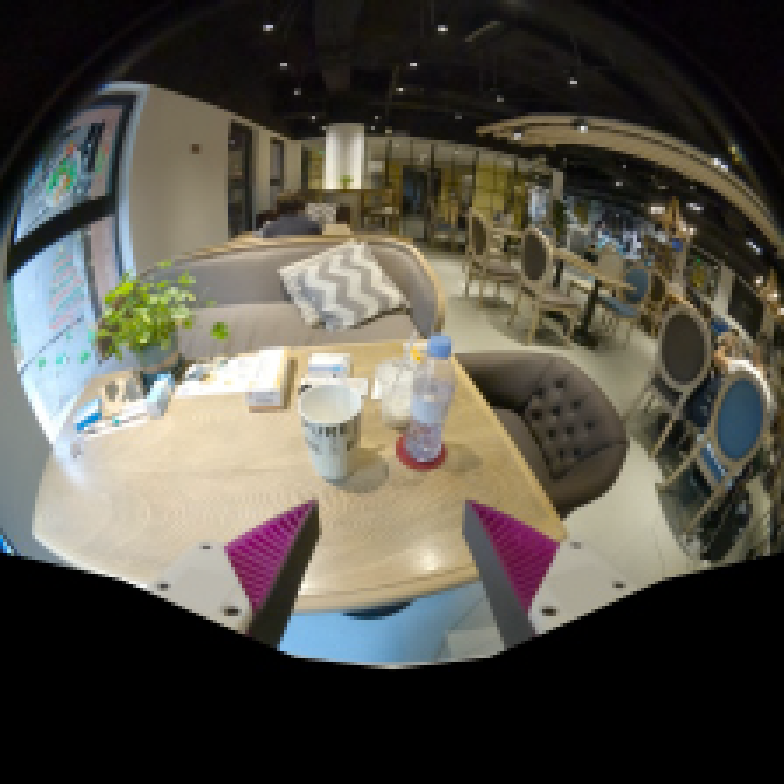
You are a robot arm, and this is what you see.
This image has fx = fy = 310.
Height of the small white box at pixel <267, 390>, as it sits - 0.050m
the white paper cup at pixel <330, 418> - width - 0.072m
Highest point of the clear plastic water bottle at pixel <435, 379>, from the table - 0.212m
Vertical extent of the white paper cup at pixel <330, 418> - 0.131m
